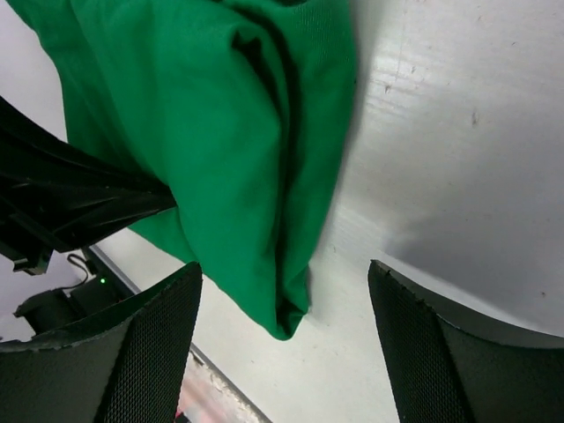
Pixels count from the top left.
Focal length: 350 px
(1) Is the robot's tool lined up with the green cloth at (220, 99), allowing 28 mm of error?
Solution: no
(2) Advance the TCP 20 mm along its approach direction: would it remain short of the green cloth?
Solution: yes
